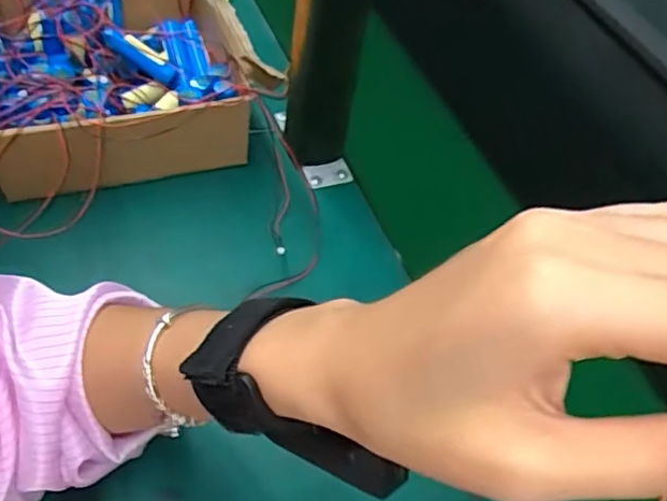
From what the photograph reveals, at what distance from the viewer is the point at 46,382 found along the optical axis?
0.289 m

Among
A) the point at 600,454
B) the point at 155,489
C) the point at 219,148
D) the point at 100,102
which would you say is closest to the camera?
the point at 600,454

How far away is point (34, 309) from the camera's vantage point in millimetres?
313

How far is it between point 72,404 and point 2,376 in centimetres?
3.6

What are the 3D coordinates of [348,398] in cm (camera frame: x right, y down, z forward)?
(0.4, 4.5, 19.0)

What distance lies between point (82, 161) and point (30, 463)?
252 mm

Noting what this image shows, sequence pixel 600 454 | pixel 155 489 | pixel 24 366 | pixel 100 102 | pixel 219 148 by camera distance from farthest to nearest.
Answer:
1. pixel 219 148
2. pixel 100 102
3. pixel 155 489
4. pixel 24 366
5. pixel 600 454

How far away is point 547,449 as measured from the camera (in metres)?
0.152

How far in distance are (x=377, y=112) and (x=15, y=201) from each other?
302 mm

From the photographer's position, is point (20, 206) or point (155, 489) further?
point (20, 206)

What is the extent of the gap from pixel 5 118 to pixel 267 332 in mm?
325

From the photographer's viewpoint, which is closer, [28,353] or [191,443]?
[28,353]

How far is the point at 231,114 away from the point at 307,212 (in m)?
0.111

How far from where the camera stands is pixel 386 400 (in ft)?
0.583

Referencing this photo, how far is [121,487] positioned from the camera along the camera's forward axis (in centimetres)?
36.7

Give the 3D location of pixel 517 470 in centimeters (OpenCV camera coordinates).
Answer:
(4.4, 5.3, 15.4)

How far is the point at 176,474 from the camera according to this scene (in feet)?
1.233

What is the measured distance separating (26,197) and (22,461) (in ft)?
0.820

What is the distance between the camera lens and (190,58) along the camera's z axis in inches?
23.44

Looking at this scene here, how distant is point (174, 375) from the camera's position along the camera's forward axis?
276 mm

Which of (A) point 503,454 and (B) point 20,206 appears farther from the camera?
(B) point 20,206

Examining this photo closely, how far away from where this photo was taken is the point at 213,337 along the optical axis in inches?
9.41

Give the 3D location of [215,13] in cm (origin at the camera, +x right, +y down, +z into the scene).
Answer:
(-10.2, -20.2, 55.8)
